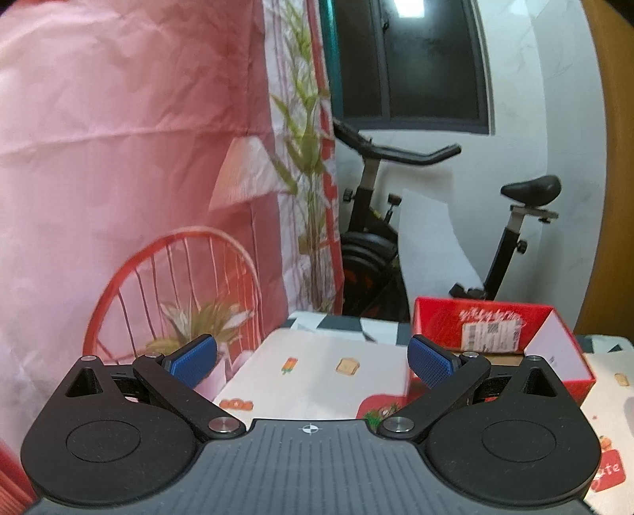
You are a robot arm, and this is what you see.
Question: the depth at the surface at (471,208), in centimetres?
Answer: The surface at (471,208) sits about 115.1 cm away.

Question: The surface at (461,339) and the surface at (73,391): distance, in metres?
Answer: I get 0.609 m.

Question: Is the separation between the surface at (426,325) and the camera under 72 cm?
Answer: yes

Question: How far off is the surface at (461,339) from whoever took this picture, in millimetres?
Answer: The camera is 530 mm from the surface at (461,339).

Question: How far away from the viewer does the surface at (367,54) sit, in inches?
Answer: 47.3 in, roughly.

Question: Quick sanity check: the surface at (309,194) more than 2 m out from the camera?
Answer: no

